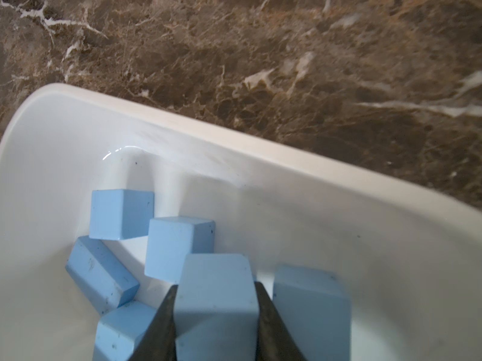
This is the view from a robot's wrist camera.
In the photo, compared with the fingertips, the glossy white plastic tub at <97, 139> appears higher.
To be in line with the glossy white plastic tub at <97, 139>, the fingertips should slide 101 mm left.
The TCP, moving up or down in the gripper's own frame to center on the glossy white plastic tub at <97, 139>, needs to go 39 mm up.
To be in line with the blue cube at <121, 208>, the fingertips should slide 61 mm left.
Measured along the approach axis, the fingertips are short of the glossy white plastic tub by 103 mm.
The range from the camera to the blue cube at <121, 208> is 128 mm.
